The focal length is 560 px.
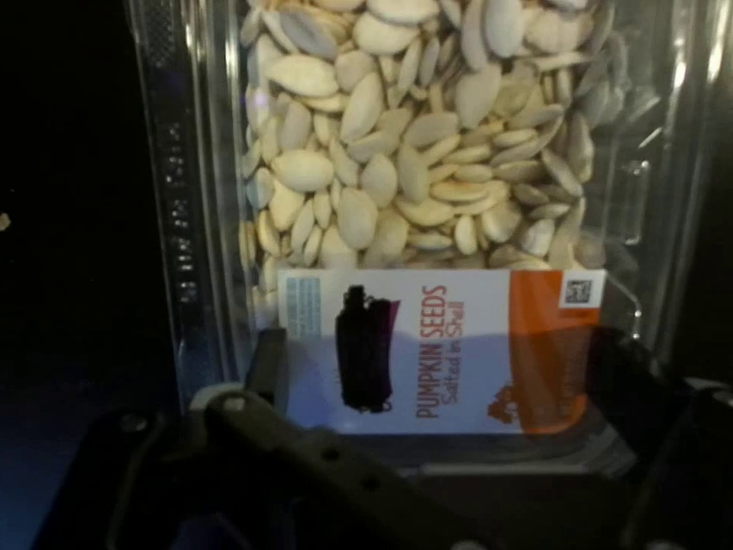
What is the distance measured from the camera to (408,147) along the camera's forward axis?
0.181m

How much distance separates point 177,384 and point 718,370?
23.5 cm

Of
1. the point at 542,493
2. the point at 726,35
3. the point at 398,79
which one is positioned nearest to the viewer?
the point at 542,493

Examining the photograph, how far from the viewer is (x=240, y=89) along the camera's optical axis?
0.555ft

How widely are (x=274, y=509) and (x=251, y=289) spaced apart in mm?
101

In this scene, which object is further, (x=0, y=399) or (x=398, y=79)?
(x=0, y=399)

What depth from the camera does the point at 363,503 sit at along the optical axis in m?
0.080

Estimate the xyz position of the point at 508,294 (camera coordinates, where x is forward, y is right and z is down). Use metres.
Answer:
(0.185, 0.046, 0.006)

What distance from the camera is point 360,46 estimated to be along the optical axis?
6.45 inches

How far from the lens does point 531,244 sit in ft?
0.615

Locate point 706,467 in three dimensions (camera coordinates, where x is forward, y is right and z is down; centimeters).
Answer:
(9.0, 5.3, 3.0)

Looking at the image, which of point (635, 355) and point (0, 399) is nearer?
point (635, 355)

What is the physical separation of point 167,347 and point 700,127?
22.4 cm

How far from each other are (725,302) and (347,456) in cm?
21.4

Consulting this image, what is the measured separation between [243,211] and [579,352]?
12.0cm

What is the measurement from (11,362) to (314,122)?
17.2 cm

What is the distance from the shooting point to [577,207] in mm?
190

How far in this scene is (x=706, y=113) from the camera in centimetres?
21.1

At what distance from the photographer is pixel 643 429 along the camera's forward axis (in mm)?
137

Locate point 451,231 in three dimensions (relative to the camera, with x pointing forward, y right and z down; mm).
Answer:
(189, 28, -15)

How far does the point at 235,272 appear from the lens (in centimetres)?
18.7

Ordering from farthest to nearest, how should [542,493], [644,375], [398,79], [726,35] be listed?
[726,35] > [398,79] > [644,375] > [542,493]
